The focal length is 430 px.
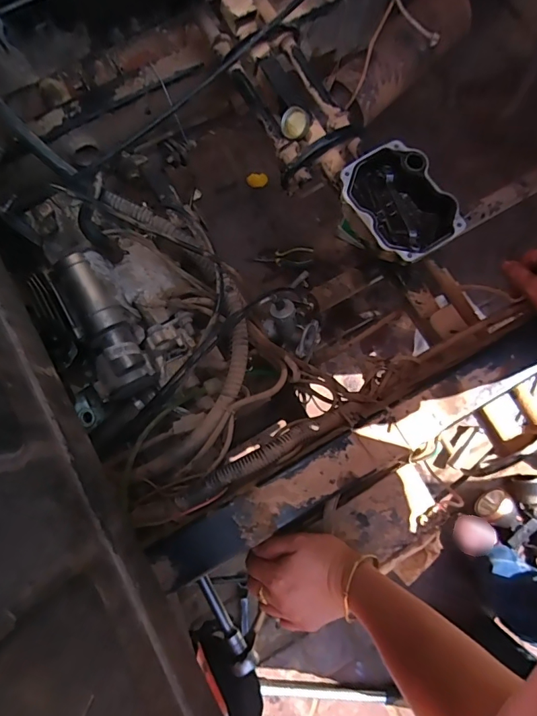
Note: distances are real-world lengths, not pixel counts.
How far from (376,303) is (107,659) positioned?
958mm

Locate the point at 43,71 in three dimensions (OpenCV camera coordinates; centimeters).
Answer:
(-30.2, -38.4, 57.3)

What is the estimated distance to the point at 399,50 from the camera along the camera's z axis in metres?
0.890

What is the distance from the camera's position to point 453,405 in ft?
1.413

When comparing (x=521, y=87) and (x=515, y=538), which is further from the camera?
(x=521, y=87)

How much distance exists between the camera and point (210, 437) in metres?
0.490

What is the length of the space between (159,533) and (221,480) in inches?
3.04

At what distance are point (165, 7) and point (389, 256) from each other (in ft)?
1.513

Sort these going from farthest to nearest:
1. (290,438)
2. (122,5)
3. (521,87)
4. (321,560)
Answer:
(521,87) > (122,5) > (290,438) > (321,560)

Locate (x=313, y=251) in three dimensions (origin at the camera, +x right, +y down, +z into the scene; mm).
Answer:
(108, -257, 1030)

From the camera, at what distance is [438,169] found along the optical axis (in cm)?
117.2

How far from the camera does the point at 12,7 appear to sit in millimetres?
494

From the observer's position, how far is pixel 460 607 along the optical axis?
92.1 cm

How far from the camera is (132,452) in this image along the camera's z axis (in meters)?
0.502

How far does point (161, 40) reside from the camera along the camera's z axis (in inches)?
44.57

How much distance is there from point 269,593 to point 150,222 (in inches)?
18.45

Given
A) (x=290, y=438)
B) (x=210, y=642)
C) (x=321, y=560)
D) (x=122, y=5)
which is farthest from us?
(x=210, y=642)

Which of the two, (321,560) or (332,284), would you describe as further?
(332,284)

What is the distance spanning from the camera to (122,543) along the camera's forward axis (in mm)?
222

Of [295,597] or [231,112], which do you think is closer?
[295,597]

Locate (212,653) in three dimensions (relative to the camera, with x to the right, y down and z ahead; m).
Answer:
(-0.086, 0.459, 0.666)

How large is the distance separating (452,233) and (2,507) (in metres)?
0.554

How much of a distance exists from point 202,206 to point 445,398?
0.809 m
